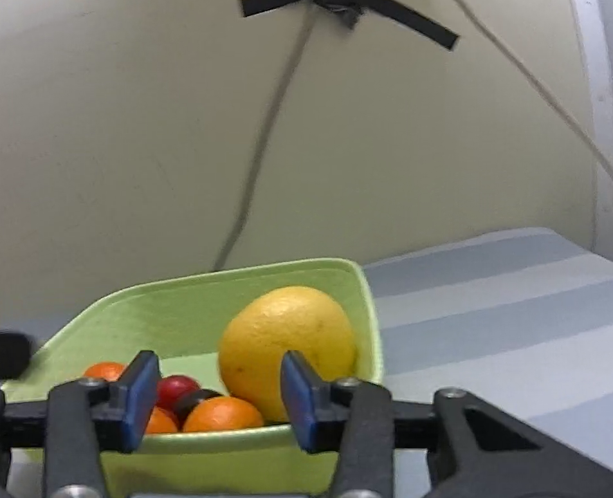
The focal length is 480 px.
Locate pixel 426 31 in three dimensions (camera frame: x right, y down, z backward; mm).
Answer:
(114, -191, -392)

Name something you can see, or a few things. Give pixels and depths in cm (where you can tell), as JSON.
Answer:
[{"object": "light green basket", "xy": [164, 312], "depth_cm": 31.1}, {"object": "big yellow citrus", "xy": [285, 343]}]

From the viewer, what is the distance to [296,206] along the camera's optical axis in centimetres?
43.4

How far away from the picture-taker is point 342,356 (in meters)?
0.202

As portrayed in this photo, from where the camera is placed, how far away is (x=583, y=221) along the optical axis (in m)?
0.452

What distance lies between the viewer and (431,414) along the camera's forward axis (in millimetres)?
92

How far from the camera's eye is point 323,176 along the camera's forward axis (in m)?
0.428

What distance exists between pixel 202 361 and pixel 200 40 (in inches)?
10.64

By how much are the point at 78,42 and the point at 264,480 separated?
0.400m

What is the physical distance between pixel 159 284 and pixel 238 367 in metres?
0.132

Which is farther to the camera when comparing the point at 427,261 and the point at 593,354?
the point at 427,261

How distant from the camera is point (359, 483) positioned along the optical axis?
0.063 meters

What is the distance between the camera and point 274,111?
40.9 centimetres

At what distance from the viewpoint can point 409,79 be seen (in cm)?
40.6

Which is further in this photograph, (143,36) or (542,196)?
(542,196)

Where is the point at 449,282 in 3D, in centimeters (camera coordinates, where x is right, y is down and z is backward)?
(11.0, 2.5, -35.6)

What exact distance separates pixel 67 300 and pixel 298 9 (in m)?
0.361

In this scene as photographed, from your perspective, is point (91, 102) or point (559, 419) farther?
point (91, 102)
